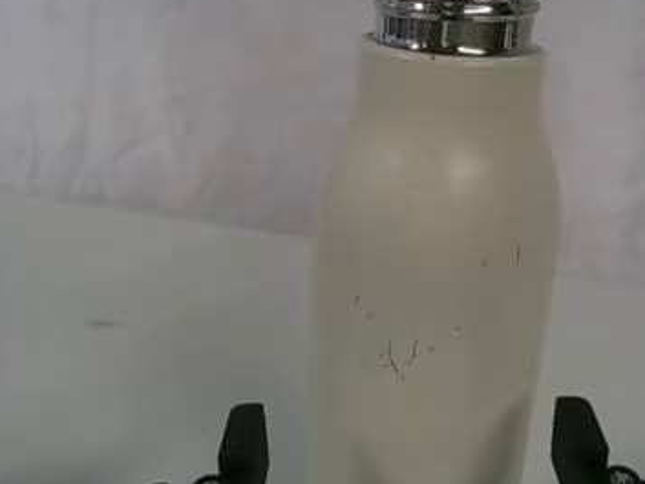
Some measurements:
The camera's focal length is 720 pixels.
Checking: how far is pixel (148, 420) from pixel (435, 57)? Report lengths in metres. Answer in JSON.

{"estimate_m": 0.266}

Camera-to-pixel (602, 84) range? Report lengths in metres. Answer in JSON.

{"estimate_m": 0.515}

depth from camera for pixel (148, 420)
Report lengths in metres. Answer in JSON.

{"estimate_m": 0.364}

